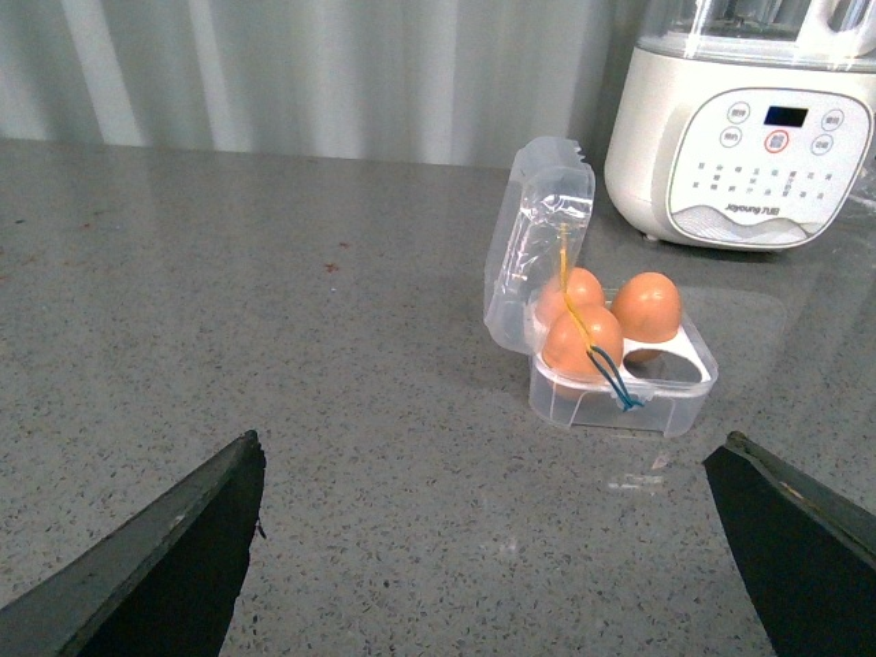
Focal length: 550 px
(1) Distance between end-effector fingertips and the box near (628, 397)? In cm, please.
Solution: 19.3 centimetres
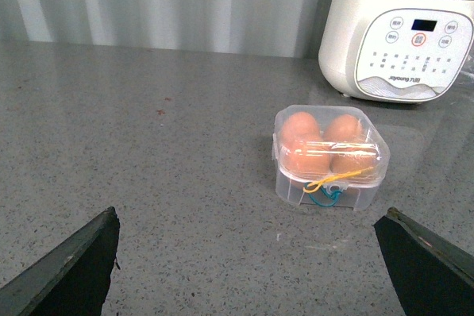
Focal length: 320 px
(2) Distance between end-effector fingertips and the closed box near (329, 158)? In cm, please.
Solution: 20.5 centimetres
